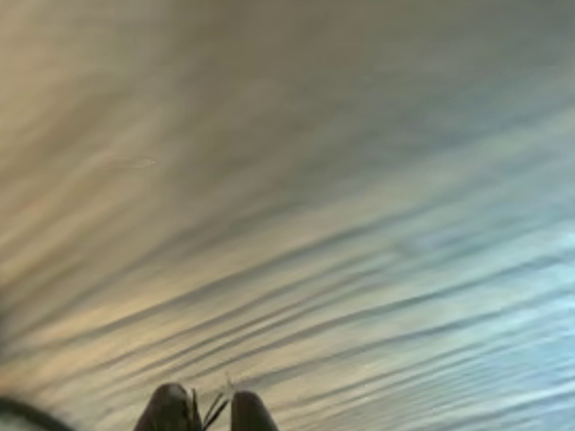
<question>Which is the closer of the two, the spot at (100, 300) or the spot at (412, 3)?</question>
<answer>The spot at (412, 3).</answer>
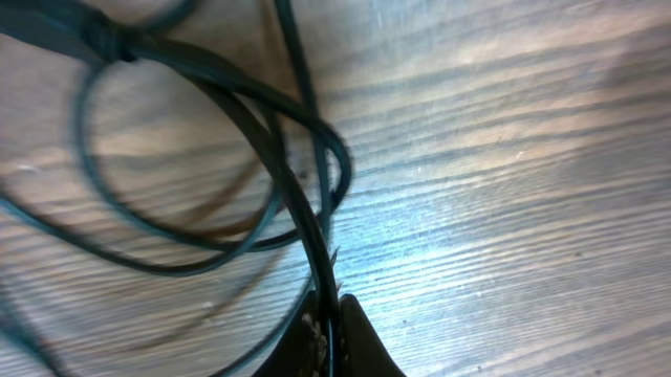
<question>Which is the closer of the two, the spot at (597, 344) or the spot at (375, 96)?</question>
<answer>The spot at (375, 96).</answer>
